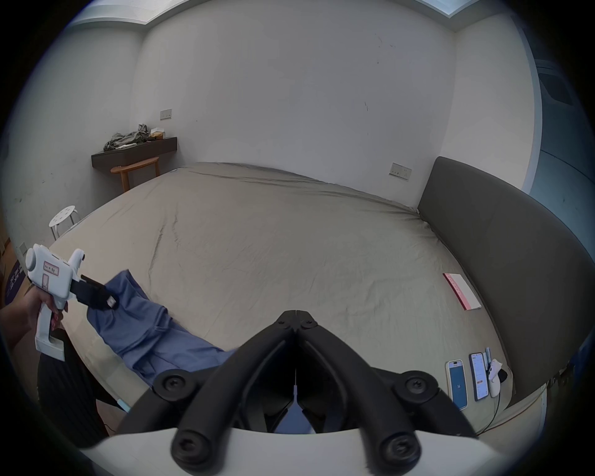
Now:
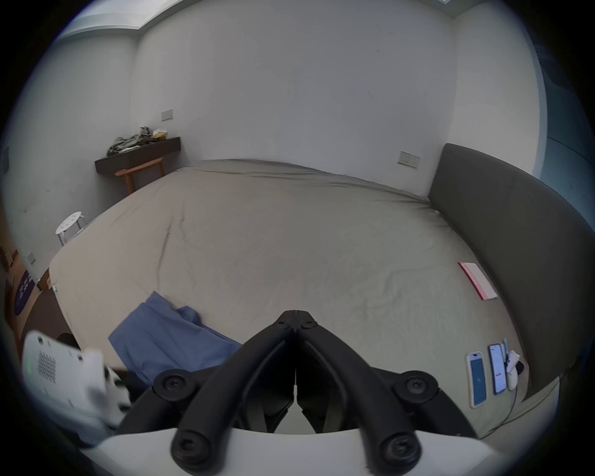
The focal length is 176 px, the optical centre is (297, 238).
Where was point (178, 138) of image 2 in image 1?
[175, 139]
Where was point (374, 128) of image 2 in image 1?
[368, 139]
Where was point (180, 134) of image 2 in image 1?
[177, 134]
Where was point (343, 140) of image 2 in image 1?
[336, 150]
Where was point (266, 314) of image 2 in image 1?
[251, 317]
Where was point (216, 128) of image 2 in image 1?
[212, 131]
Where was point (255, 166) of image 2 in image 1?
[248, 171]
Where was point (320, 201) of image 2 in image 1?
[310, 209]
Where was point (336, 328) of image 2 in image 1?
hidden
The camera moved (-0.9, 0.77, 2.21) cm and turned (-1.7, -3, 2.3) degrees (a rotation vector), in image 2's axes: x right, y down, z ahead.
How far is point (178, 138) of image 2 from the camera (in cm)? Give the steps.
Match in image 1: (175, 139)
Lens distortion: too large to triangulate
Depth ≈ 125.8 cm
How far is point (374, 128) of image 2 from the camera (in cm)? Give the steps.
Match in image 1: (368, 139)
Lens distortion: too large to triangulate
Depth ≈ 101.9 cm
